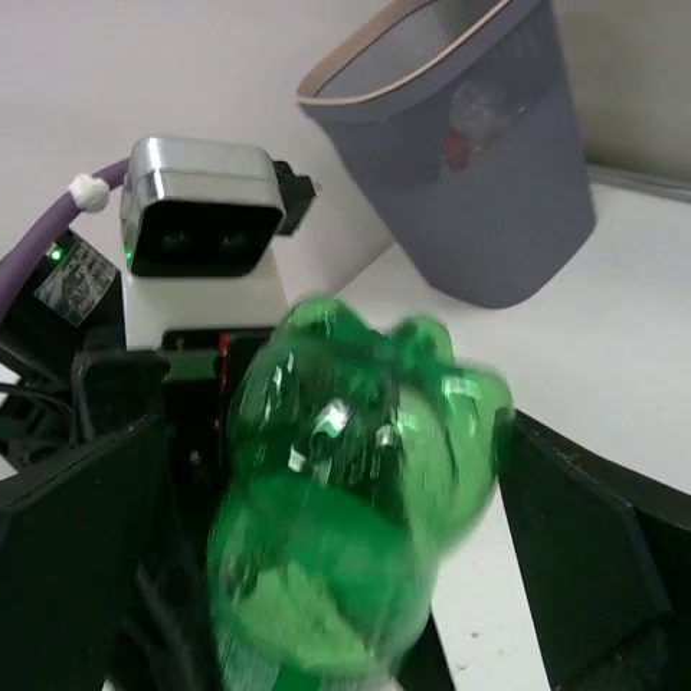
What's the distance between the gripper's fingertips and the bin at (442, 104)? Approx. 0.428 m.
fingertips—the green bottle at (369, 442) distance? Approx. 0.029 m.
